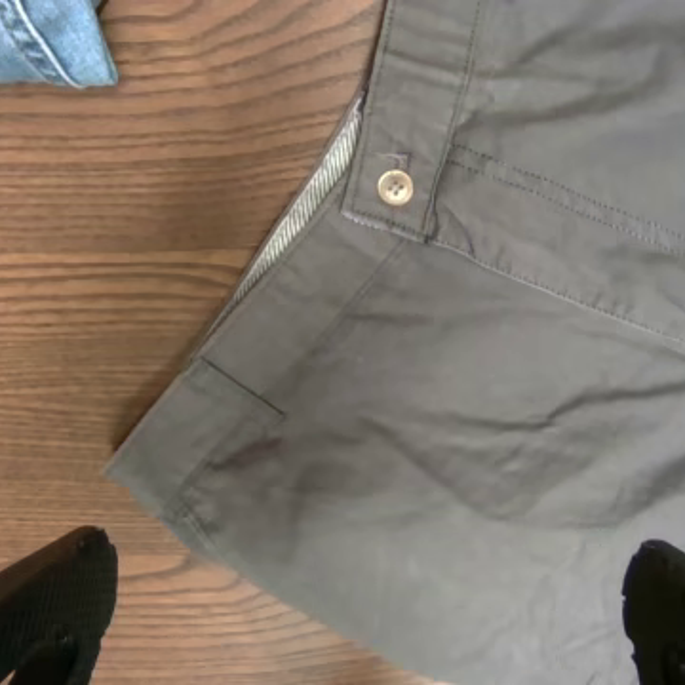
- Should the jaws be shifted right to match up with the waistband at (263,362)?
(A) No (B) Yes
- (A) No
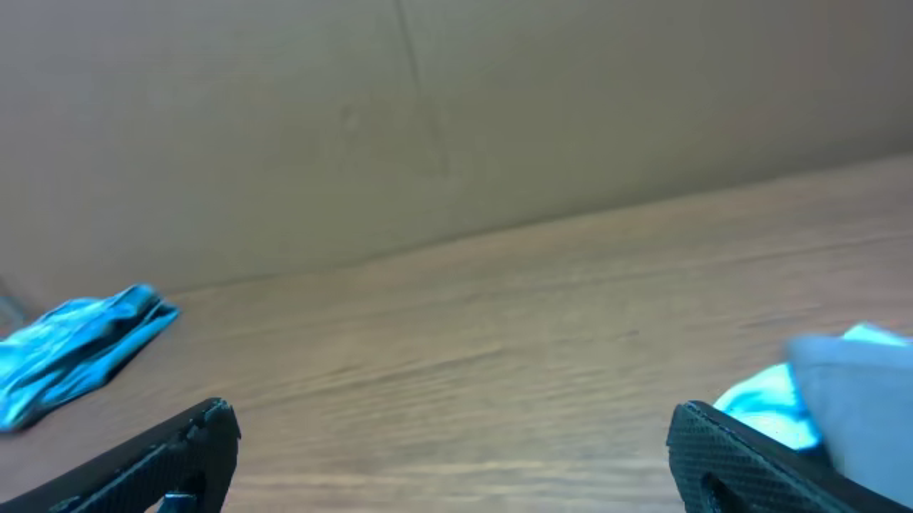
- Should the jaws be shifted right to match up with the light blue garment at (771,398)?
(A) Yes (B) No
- (A) Yes
